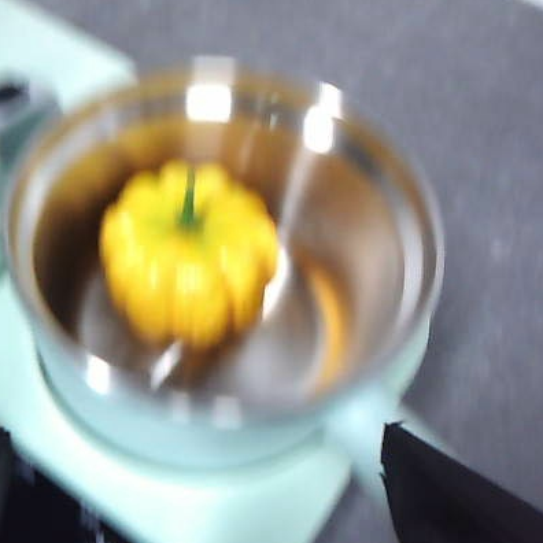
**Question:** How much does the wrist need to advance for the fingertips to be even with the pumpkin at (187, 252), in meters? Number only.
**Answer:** 0.139

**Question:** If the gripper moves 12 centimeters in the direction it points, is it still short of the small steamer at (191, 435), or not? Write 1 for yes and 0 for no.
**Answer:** 0

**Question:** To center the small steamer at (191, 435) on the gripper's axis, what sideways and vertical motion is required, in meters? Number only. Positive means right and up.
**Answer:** (-0.002, -0.043)

